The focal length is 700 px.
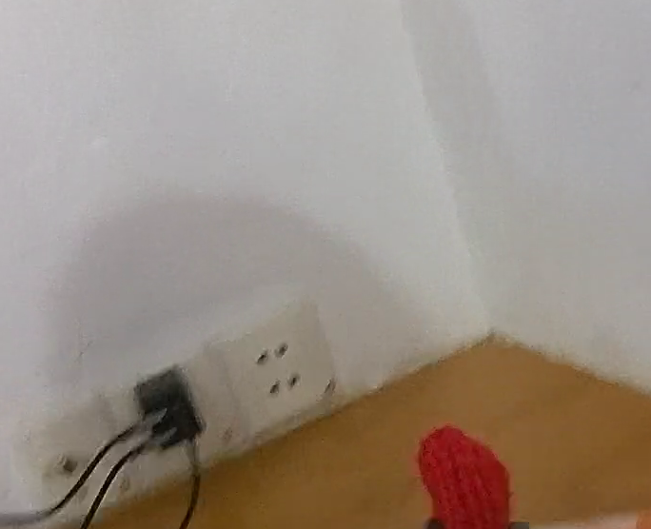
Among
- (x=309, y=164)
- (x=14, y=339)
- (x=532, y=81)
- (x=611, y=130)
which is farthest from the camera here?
(x=309, y=164)

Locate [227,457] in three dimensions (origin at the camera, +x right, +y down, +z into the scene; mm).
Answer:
(-85, 156, 575)

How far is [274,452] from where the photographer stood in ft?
1.84

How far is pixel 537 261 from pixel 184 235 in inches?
10.93

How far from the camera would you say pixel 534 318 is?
561mm

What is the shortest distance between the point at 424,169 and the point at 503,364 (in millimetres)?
182

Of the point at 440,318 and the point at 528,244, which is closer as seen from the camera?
the point at 528,244

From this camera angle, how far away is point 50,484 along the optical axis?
0.54m

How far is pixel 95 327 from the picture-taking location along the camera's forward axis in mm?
548

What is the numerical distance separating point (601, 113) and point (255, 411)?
35.7 cm

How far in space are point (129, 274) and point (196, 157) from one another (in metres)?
0.10

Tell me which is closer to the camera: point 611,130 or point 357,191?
point 611,130

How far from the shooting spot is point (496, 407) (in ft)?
1.66

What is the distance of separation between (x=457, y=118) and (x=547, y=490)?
31.1 centimetres

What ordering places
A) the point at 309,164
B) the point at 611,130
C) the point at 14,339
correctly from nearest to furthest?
the point at 611,130, the point at 14,339, the point at 309,164

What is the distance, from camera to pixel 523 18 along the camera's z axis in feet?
1.46

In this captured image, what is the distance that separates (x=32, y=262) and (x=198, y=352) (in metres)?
0.15

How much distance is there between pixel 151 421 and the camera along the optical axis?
48.1 cm

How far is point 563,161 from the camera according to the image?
0.46m

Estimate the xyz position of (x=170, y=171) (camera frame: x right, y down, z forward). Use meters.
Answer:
(-0.124, -0.075, 0.556)

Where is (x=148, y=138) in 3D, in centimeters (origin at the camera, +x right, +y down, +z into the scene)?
(-14.2, -10.1, 54.9)

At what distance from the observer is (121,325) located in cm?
55.3

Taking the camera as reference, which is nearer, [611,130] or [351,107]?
[611,130]
